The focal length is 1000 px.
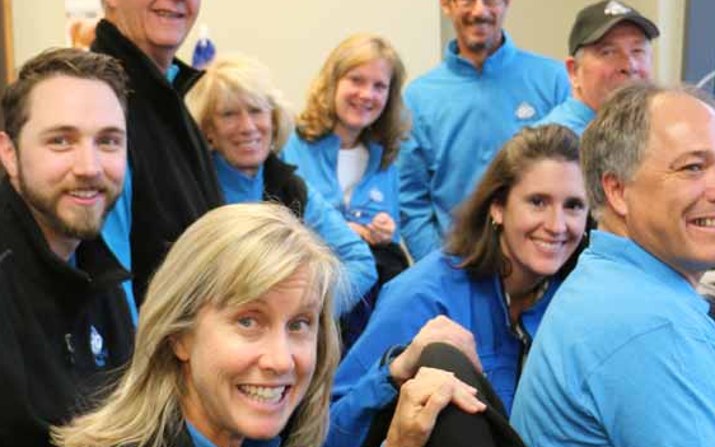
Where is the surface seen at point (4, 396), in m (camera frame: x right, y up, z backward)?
(-0.48, -0.23, -1.37)

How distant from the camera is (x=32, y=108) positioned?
5.30 ft

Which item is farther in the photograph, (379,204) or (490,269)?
(379,204)

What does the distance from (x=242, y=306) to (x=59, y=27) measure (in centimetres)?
325

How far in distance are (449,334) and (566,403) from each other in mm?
205

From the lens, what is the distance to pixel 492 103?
3251 millimetres

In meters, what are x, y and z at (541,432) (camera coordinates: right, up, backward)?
(0.27, -0.30, -1.44)

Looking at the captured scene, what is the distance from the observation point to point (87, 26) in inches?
161

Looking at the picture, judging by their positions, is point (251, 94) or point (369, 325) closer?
point (369, 325)

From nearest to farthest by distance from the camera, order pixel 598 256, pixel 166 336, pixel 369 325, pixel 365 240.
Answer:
1. pixel 166 336
2. pixel 598 256
3. pixel 369 325
4. pixel 365 240

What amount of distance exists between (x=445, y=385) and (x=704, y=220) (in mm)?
533

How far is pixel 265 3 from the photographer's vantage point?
4.18m

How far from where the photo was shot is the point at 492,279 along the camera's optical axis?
201cm

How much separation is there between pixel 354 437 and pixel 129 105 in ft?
2.73

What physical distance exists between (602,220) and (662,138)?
0.55 feet

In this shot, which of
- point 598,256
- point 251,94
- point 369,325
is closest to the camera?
point 598,256

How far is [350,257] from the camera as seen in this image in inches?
113

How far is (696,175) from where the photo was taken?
153 centimetres

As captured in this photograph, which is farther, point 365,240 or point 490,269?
point 365,240

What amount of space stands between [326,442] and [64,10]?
2977 mm

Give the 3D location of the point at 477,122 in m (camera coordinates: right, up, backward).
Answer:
(0.39, 0.33, -3.26)

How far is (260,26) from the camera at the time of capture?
13.7 ft

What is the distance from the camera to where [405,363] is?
146 cm
